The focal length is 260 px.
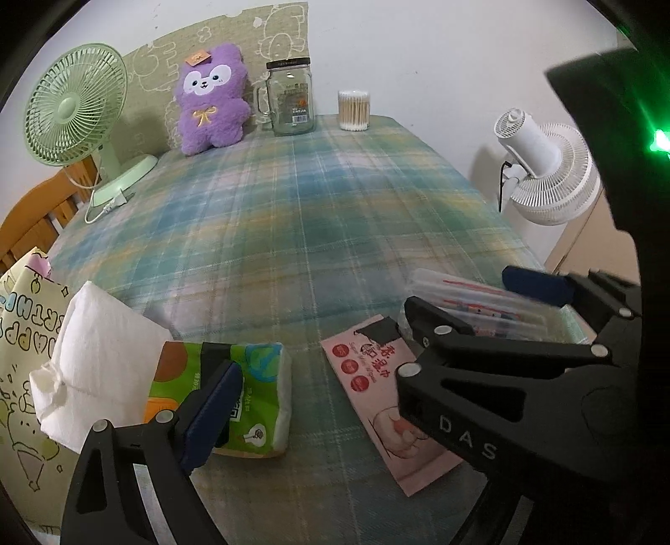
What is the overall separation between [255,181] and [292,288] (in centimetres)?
17.0

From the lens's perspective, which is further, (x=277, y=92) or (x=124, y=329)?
(x=277, y=92)

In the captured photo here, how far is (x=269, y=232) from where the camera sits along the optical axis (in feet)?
0.666

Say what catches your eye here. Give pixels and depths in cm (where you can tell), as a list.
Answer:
- pink wet-wipe pack [377,390]: 11.5 cm
- glass mug jar [291,99]
- green desk fan [75,108]
- purple plush toy [209,101]: 30.1 cm
- green tissue packet [251,394]: 10.1 cm

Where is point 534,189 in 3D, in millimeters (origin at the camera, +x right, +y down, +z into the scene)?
(445, -234, 423)

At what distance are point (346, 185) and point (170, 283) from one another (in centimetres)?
18.9

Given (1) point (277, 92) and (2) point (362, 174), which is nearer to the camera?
(2) point (362, 174)

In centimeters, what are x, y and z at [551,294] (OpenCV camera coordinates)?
(12.6, 0.1, 11.3)

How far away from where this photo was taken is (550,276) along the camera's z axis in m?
0.112

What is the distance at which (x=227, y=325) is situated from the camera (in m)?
0.149

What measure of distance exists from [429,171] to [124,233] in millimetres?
381

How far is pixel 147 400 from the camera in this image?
93mm

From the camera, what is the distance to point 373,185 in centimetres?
24.7

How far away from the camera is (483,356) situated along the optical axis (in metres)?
0.073

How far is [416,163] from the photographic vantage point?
0.289 meters

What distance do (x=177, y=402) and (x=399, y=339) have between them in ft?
0.379

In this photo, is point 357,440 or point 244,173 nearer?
point 357,440

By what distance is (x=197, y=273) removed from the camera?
0.178 meters
